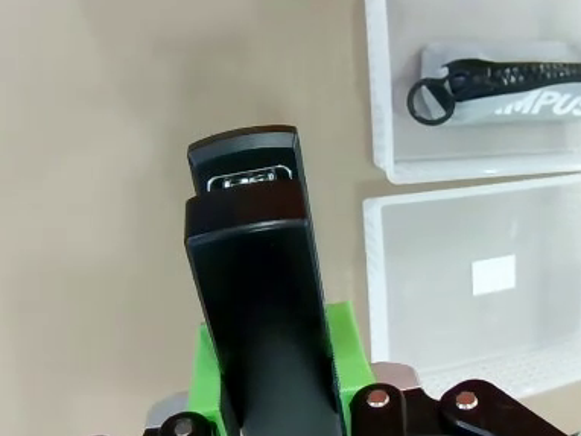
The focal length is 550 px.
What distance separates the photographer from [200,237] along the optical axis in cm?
11.4

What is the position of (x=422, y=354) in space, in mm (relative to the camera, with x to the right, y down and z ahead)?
(136, 141, 547)

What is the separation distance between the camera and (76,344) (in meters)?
0.496

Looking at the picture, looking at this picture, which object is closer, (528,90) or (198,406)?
(198,406)

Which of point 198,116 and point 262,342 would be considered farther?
point 198,116

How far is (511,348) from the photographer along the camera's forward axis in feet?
1.843

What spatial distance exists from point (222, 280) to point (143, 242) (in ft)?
1.282

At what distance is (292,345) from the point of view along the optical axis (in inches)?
4.92

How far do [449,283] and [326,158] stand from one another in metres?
0.179

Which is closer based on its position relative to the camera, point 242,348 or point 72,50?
point 242,348

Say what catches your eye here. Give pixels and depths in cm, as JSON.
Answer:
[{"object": "stapler", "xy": [257, 316], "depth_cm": 12.1}]

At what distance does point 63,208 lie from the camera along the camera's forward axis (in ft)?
1.554

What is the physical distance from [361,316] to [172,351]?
0.607 ft

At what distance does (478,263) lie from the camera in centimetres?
53.9

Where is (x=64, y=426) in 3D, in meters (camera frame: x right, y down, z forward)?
(-0.228, 0.217, 0.507)

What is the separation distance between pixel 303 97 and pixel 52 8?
0.246 metres

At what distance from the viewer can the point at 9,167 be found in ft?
1.509

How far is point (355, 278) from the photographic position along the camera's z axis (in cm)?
52.5
